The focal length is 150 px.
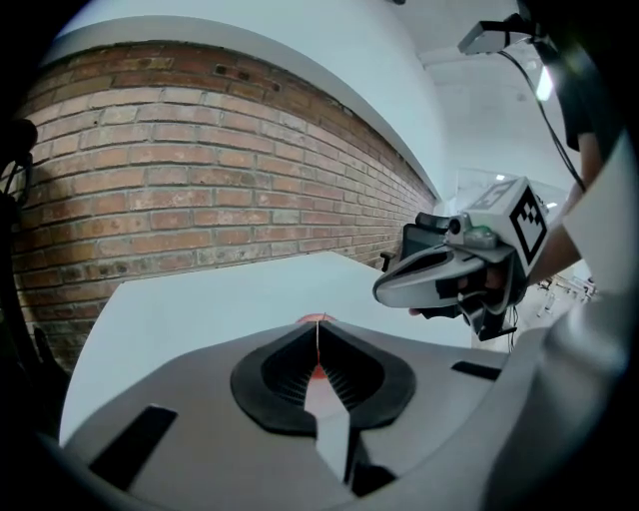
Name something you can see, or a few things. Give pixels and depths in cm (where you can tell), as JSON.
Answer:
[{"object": "brick wall", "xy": [199, 169], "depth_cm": 31.3}, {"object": "apple", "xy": [314, 318]}]

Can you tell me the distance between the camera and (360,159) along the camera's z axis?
715mm

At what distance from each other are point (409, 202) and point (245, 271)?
1.594 meters

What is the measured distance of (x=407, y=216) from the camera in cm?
141.5

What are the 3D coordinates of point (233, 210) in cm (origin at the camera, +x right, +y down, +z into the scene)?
(-25.9, -13.1, 41.2)

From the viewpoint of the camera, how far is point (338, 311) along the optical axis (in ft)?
1.025

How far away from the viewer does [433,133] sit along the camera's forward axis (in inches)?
43.46

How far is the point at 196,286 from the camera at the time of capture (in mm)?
315

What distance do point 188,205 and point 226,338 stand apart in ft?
1.176

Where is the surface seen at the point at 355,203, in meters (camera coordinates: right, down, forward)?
(0.202, -0.273, 0.782)

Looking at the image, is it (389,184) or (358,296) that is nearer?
(358,296)

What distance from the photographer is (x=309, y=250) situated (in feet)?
2.149

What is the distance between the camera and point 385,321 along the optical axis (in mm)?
290

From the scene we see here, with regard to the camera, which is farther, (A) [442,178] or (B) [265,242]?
(A) [442,178]

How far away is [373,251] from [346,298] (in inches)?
31.41

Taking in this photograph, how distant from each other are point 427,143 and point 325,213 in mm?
1328

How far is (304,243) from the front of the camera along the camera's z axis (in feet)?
2.054

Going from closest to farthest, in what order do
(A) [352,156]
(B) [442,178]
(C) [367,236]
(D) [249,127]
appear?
1. (D) [249,127]
2. (A) [352,156]
3. (C) [367,236]
4. (B) [442,178]
